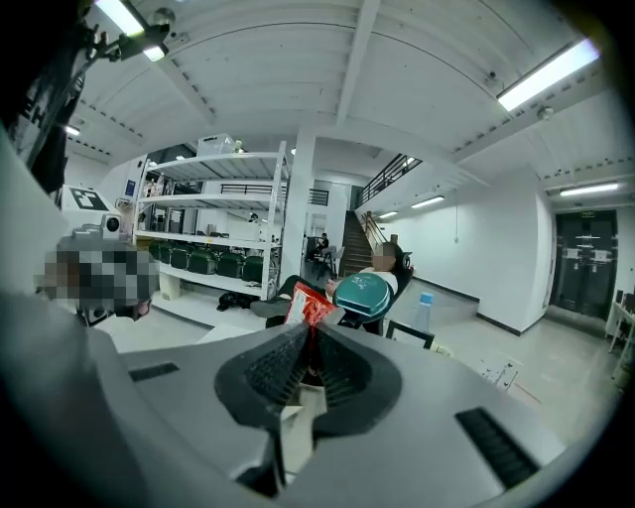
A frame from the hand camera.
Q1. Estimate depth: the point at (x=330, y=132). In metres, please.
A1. 1.74m

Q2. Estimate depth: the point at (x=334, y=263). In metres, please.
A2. 3.66m

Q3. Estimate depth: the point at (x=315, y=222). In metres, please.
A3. 7.40m

